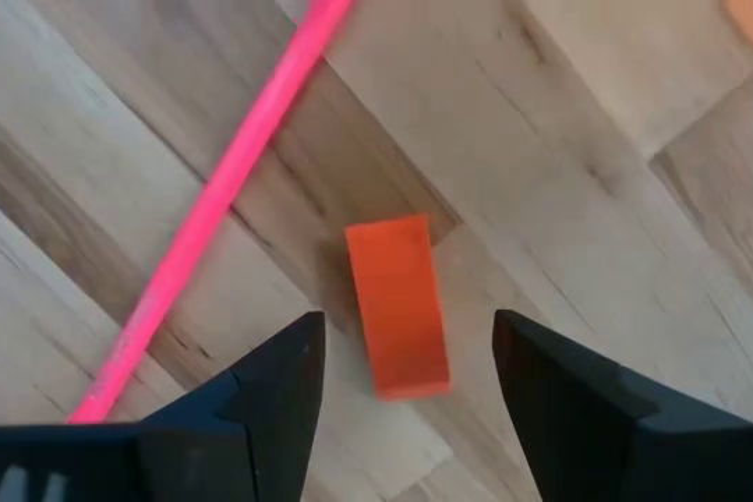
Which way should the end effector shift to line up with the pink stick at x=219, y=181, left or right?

Left.

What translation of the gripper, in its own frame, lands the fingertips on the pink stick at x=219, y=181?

Left: 1.9 inches / up: 1.3 inches / forward: 0.6 inches.

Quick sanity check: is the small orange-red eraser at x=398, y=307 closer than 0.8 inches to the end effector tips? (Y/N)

Y.

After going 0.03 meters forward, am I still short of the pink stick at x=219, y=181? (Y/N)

N.

